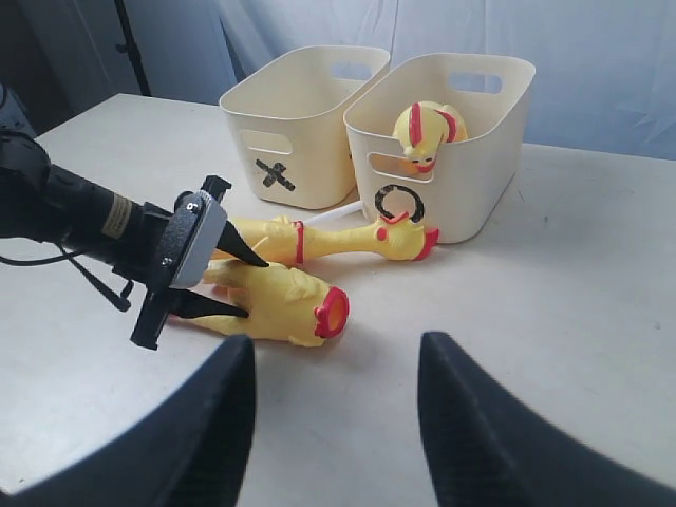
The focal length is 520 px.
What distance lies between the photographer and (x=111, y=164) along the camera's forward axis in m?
0.919

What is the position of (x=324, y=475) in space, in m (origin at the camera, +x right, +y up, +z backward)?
(-0.010, -0.198, -0.423)

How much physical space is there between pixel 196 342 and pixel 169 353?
0.029 metres

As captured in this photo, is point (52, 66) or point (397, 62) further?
point (52, 66)

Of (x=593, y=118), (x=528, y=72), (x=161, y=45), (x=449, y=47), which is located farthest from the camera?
(x=161, y=45)

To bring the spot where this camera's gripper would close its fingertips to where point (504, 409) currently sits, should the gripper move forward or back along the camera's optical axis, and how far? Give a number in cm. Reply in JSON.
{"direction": "back", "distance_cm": 3.6}

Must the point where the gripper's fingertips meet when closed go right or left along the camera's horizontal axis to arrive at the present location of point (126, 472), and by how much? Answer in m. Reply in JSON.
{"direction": "left", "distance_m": 0.026}

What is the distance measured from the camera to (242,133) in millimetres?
680

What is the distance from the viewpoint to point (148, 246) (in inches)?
16.85

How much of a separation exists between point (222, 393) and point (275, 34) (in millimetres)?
1151

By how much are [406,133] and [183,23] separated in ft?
3.455

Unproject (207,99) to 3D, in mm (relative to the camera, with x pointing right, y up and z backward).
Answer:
(-354, 360, -1432)

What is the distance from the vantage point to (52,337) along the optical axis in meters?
0.592

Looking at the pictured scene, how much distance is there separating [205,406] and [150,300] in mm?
348

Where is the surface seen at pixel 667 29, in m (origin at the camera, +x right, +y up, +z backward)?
(0.453, 0.277, -0.719)

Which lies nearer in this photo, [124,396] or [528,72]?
[124,396]

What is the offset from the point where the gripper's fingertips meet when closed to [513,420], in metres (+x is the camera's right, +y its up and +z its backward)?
(0.028, 0.003, 0.040)

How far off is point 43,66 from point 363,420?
173.7 centimetres

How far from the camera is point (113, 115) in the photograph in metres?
1.094

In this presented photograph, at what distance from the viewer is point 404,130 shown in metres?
0.443

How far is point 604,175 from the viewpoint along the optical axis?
0.698 meters

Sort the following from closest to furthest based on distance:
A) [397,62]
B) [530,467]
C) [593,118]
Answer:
1. [530,467]
2. [593,118]
3. [397,62]

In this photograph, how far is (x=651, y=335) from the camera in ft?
1.603

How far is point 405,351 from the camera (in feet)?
1.675

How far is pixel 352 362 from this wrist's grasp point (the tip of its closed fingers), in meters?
0.400

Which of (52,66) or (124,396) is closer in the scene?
(124,396)

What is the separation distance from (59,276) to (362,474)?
48.2 centimetres
